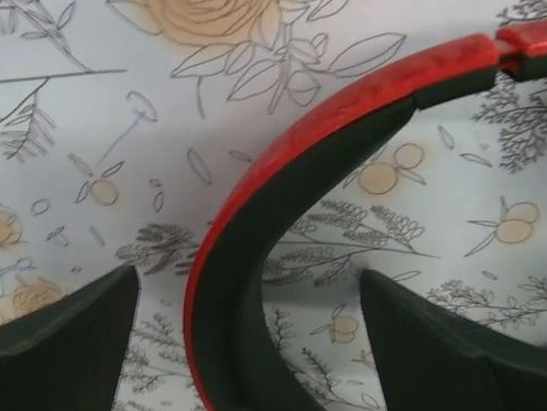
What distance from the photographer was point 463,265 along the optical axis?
0.15 m

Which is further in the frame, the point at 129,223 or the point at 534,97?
the point at 129,223

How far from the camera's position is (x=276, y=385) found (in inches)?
6.00

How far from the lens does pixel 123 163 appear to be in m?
0.14

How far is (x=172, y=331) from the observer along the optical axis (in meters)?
0.17

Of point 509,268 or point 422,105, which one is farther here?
point 509,268

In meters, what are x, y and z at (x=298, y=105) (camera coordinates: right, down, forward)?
(0.007, -0.029, 0.126)

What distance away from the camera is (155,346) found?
0.573 ft

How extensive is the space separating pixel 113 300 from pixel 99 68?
6.8cm

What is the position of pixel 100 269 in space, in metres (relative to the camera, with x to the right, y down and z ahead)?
(-0.065, 0.024, 0.158)

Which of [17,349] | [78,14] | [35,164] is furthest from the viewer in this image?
[35,164]

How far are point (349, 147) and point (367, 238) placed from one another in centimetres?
6.2

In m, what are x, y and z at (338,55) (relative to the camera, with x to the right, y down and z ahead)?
(0.017, -0.040, 0.120)

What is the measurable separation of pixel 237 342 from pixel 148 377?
8.0 centimetres

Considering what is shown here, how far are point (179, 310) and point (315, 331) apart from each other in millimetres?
53

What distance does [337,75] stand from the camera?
122 millimetres

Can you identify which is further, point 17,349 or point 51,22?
point 51,22

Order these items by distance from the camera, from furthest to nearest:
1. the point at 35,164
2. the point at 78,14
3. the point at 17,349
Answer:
the point at 35,164 > the point at 78,14 > the point at 17,349

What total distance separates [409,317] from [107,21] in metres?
0.11

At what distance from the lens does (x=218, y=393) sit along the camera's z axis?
0.429 ft

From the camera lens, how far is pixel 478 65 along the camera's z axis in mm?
77

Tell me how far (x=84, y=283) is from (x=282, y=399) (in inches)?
3.40

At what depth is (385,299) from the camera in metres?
0.13
